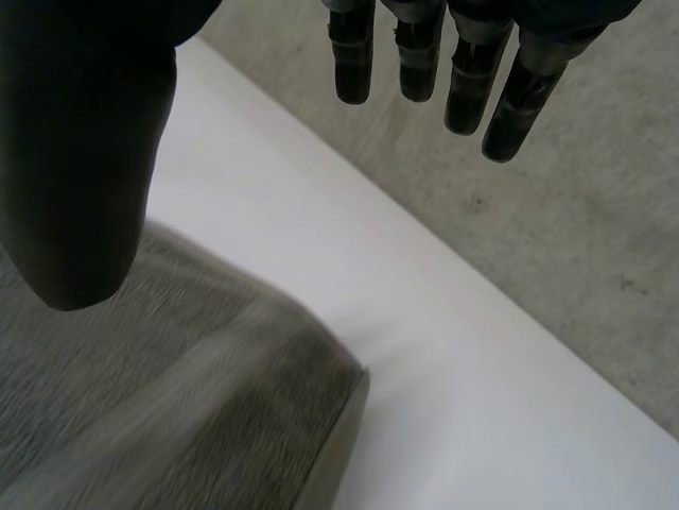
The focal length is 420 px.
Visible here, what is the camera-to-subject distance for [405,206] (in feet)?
2.135

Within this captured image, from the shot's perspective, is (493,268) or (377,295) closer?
(377,295)

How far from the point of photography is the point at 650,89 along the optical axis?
0.459 m

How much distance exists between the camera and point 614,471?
1.216ft

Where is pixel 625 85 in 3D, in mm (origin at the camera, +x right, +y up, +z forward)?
(330, 189, 472)

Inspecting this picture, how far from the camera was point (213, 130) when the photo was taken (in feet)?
1.724

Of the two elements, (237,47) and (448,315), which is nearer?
(448,315)

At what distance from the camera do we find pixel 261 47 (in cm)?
79.4

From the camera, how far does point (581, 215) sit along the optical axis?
0.512 m

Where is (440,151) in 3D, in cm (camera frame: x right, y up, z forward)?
(15.3, 14.6, 61.0)

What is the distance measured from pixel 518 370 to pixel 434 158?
322mm

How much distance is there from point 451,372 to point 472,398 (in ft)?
0.094

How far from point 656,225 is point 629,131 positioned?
0.367 ft

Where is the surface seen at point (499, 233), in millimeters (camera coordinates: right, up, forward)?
(224, 25, 573)

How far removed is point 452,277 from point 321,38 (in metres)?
0.466

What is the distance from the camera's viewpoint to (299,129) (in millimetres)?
712

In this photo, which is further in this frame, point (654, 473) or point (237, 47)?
point (237, 47)

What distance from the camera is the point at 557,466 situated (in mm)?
339

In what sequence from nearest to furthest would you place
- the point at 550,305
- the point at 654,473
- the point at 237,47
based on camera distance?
the point at 654,473 → the point at 550,305 → the point at 237,47

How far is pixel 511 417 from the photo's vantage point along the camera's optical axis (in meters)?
0.366

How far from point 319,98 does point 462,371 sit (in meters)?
0.528

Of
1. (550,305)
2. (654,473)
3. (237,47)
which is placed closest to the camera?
(654,473)

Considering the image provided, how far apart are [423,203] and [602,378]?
0.327 meters
